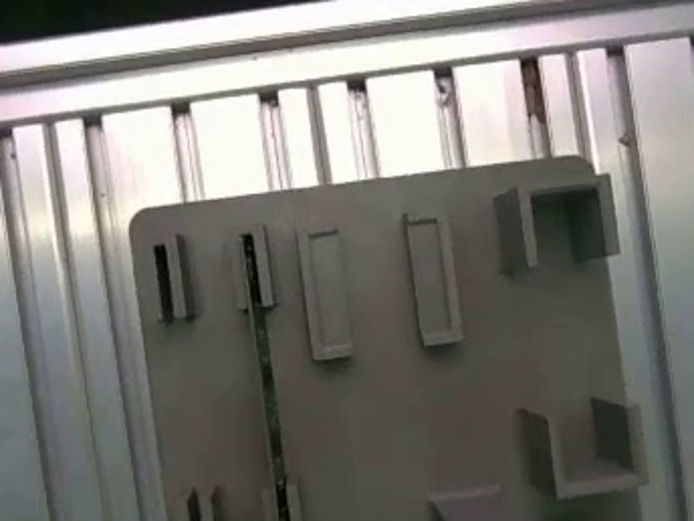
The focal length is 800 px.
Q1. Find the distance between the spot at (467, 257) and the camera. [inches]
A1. 14.0in or so.

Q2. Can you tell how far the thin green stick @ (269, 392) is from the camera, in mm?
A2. I'd estimate 347mm.

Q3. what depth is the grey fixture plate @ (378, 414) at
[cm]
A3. It's 34.9cm away.

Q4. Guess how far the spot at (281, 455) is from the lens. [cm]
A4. Close to 34.5cm.

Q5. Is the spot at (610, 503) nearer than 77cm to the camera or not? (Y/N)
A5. Y

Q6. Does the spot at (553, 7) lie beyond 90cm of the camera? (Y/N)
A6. N

